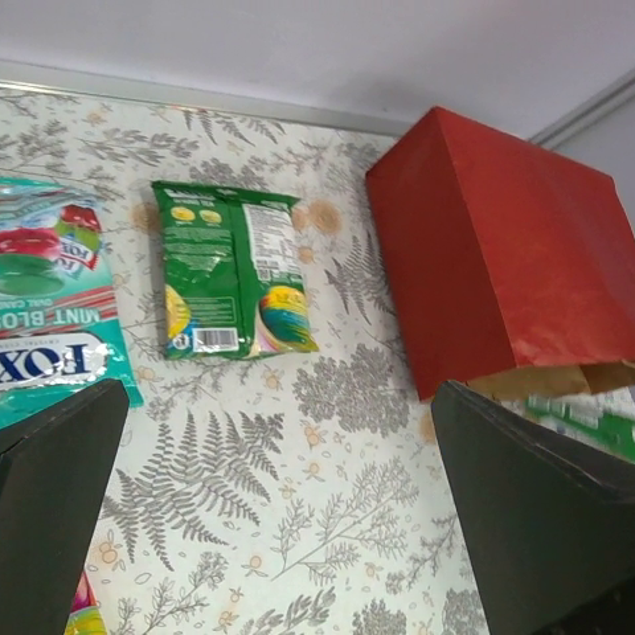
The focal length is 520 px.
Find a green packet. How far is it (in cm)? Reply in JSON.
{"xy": [232, 274], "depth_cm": 41.9}
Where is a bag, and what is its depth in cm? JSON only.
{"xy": [523, 294], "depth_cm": 43.5}
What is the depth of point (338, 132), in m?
0.589
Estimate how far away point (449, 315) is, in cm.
46.9
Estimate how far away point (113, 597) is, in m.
0.324
